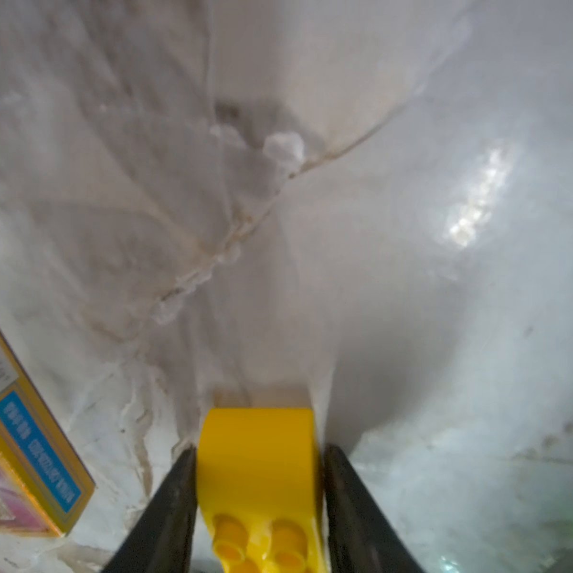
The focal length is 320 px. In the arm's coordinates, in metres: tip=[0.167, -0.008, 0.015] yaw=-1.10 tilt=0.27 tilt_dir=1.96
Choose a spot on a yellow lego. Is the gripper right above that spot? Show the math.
Yellow lego: pixel (257, 468)
Spot straight below the gripper: (258, 467)
Offset right in the picture ≈ 0.002 m
Offset up in the picture ≈ 0.013 m
Picture right, in the arm's axes = (cos(yaw), sin(yaw)) = (cos(-1.10), sin(-1.10)) = (0.454, -0.891)
Picture up, in the arm's axes = (-sin(yaw), cos(yaw)) = (0.891, 0.454)
Move = offset right · picture right + offset up · picture up = 0.002 · (0.454, -0.891) + 0.013 · (0.891, 0.454) = (0.012, 0.004) m
Goal = tip + move = (0.167, -0.008) + (0.012, 0.004) = (0.179, -0.004) m
Distance to move = √(0.012² + 0.004²) = 0.013 m
Lined up (within 0.02 m)? 0.013 < 0.02, so yes
